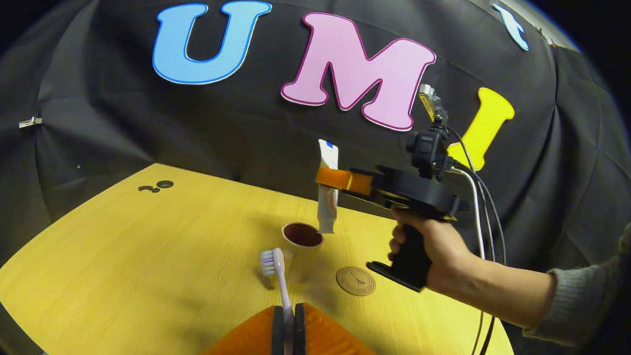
How far away from the viewer does the cup sit (cm)?
Answer: 40.6 cm
Give the pixel coordinates of a yellow table.
Answer: (134, 280)
which one closer to camera, point (228, 268) or point (268, 153)?
Answer: point (228, 268)
What is the true 3D distance from the toothbrush near (277, 267) to point (154, 181) (cm)?
Answer: 61.7 cm
How far into the scene is the round brown coaster, counting from the camera (cm)?
Answer: 42.2 cm
